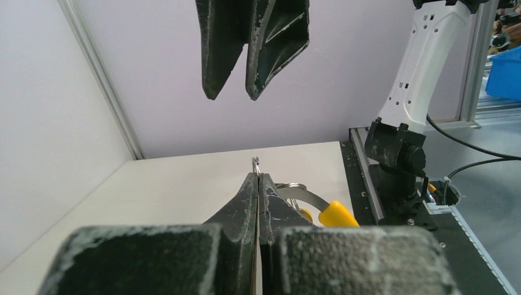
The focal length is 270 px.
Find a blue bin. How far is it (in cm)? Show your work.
Position in the image: (504, 84)
Edge pixels: (503, 52), (503, 97)
Size in pixels = 97 - 52 = 45 px
True size ≈ 12.5 cm
Depth = focal length · true size / size in pixels = 270 · 12.5 / 45 = 75.0 cm
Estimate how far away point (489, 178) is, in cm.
49.9
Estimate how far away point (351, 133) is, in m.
0.77
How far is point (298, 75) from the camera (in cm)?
74.2
